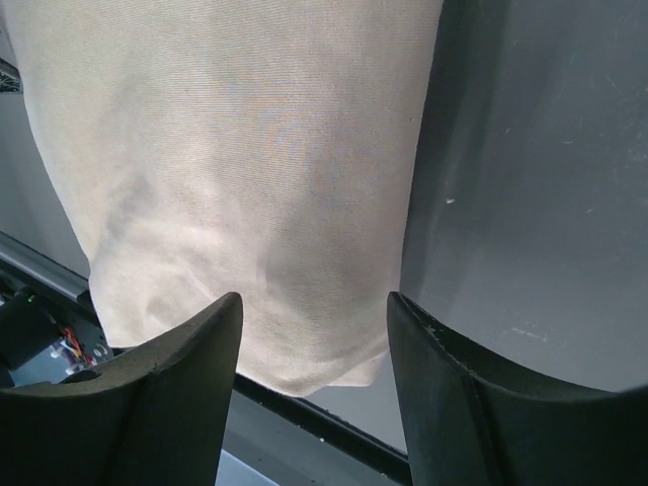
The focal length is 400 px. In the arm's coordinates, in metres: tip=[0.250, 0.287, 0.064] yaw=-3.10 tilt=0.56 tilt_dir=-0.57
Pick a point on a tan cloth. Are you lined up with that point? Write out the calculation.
Tan cloth: at (226, 142)
Going straight down, the gripper lands at: (317, 295)
Gap right in the picture ≈ -0.041 m
Gap up in the picture ≈ 0.051 m
Picture right, in the arm's axes = (cos(yaw), sin(yaw)) = (cos(-3.10), sin(-3.10)) = (-0.999, -0.042)
Picture up, in the arm's axes = (-sin(yaw), cos(yaw)) = (0.042, -0.999)
Move = gap right * picture right + gap up * picture up = -0.041 * (-0.999, -0.042) + 0.051 * (0.042, -0.999) = (0.043, -0.049) m
Goal = tip + move = (0.250, 0.287) + (0.043, -0.049) = (0.293, 0.238) m
Distance to move = sqrt(0.043^2 + (-0.049)^2) = 0.065 m
Lined up (within 0.02 m)? 0.065 >= 0.02, so no
